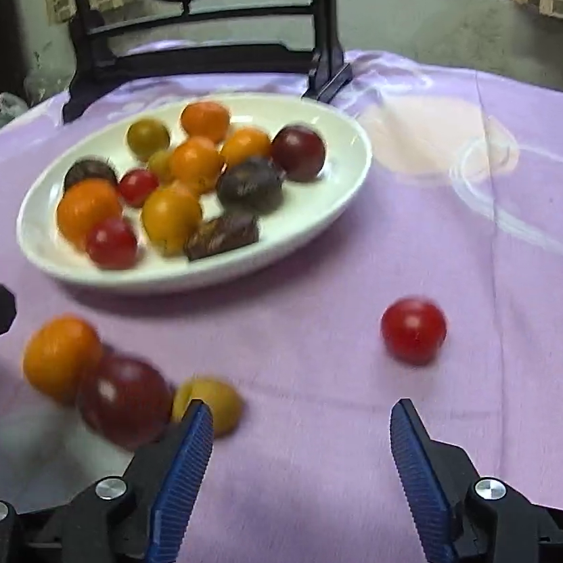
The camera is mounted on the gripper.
### If a spotlight sweeping sideways lit the small yellow fruit at (216,393) first and then the small red tomato at (415,326), which way was it moving, left or right?
1) left
2) right
2

### A tight bounding box around the small red tomato at (415,326) must grow to also include the small yellow fruit at (216,393). Which side edge has to be pushed outward, the right or left one?
1) right
2) left
2

